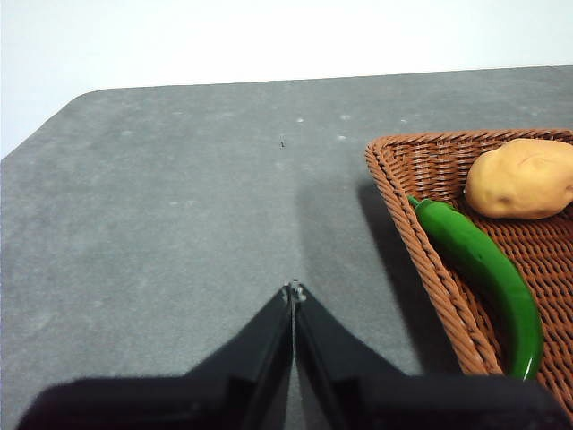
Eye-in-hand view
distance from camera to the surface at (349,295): 11.5 inches.
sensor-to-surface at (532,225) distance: 13.0 inches.
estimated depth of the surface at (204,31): 26.7 inches.
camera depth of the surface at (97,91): 28.0 inches.
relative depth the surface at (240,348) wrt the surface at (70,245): -10.2 inches.
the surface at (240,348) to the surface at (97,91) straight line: 29.4 inches.
